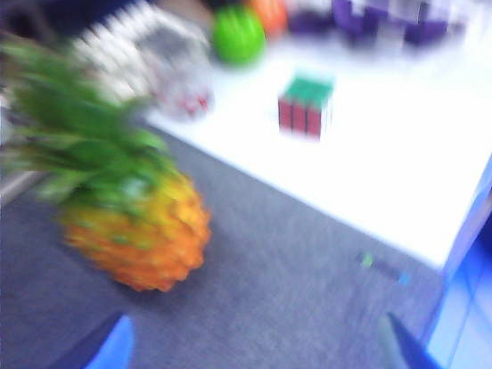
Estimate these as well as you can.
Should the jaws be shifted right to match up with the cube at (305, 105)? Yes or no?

Yes

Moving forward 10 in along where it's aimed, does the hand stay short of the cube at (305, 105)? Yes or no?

Yes

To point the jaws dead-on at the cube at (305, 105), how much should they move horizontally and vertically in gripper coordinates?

0.8 in to the right, 3.8 in down

